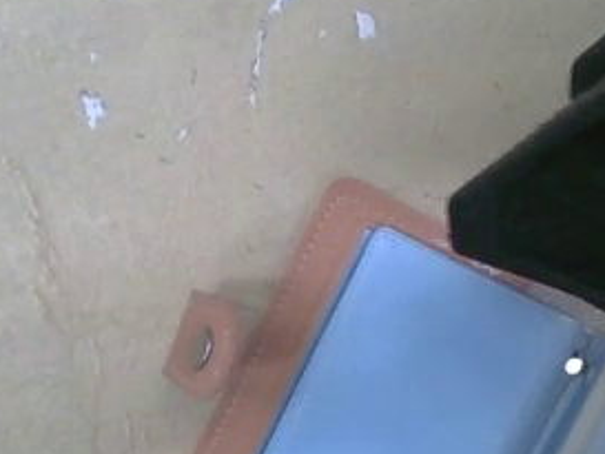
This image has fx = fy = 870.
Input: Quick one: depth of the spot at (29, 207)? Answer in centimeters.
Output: 23 cm.
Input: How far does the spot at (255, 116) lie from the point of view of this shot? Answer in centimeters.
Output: 22 cm.
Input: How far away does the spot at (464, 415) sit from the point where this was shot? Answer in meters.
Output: 0.21 m.
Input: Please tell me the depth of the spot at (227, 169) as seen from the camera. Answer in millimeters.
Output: 225 mm.
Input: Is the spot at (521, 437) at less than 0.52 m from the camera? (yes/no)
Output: Yes.
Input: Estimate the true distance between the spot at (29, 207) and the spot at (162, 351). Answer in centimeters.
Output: 5 cm.
